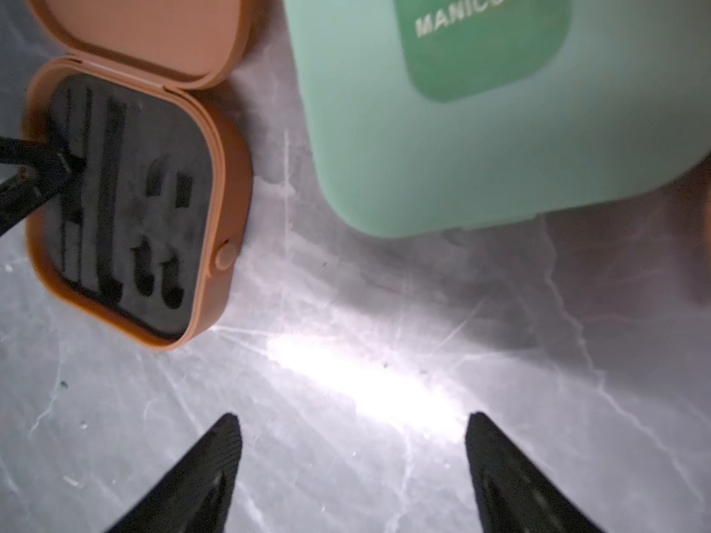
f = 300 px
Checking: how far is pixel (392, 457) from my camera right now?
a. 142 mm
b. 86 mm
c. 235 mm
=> a
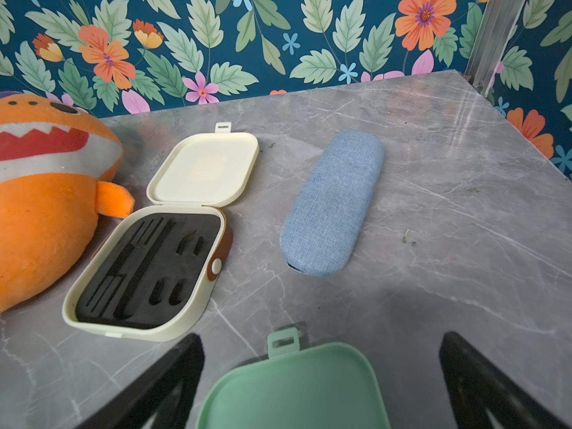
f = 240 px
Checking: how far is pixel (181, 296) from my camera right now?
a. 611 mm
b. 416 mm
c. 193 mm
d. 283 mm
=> c
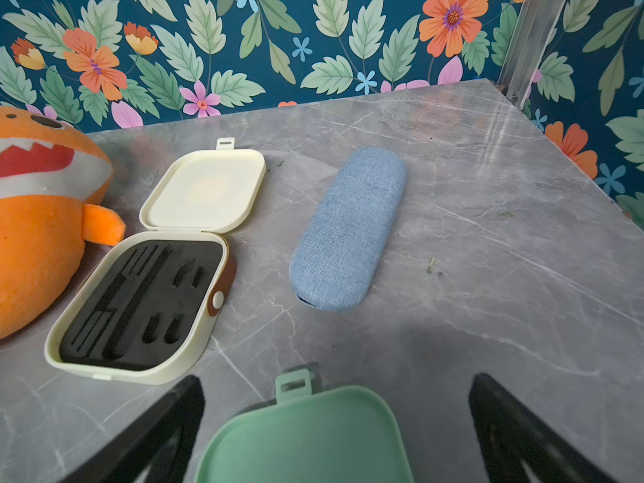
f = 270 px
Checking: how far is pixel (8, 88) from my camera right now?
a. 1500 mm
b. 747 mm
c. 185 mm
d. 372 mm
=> d
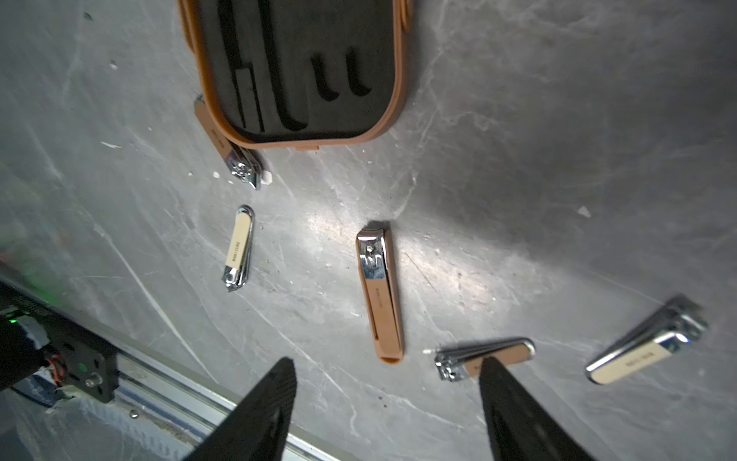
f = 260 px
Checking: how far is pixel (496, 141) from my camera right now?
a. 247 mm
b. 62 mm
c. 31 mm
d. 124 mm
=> d
